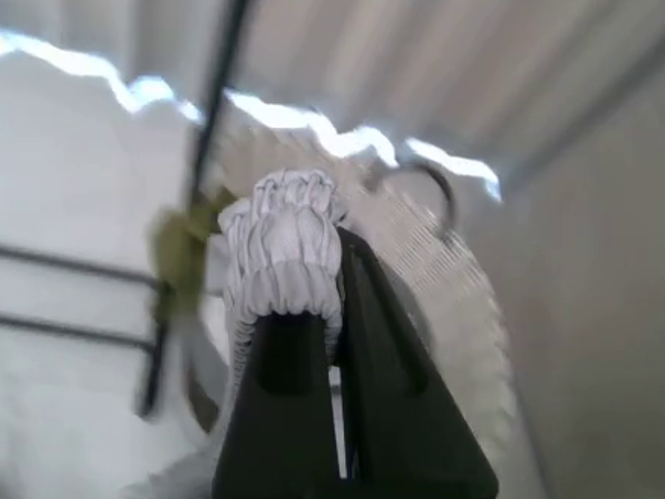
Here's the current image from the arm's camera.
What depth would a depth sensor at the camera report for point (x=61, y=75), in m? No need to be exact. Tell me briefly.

1.2 m.

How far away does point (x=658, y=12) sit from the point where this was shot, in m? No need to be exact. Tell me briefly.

Approximately 1.3 m.

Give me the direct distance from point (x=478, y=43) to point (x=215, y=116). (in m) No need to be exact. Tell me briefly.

Estimated: 1.0 m.

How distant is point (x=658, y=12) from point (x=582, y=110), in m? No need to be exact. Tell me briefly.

Around 0.3 m, point to point.

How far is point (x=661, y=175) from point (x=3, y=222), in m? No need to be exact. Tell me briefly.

Approximately 1.4 m.

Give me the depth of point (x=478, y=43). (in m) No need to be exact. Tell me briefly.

Estimated at 1.3 m.

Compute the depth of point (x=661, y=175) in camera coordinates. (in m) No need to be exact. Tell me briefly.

Estimated at 1.1 m.

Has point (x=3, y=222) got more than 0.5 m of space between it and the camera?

yes

